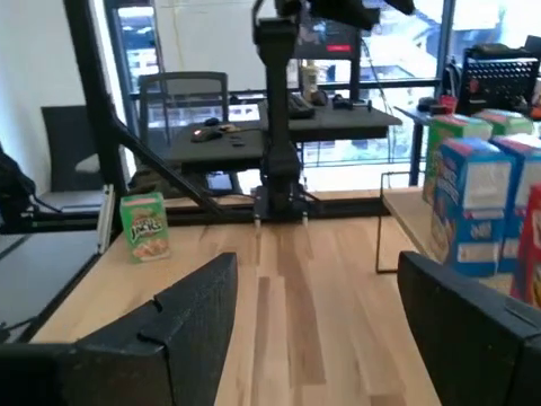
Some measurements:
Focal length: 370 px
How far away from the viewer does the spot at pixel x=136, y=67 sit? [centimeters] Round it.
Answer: approximately 354 centimeters
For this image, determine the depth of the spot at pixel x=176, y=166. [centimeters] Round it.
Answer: approximately 118 centimeters
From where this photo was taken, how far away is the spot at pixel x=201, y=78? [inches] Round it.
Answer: approximately 72 inches
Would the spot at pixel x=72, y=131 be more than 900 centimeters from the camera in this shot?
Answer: no
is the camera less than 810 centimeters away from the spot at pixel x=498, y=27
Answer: yes
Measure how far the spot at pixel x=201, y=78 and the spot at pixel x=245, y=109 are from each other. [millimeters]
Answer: approximately 1695 millimeters
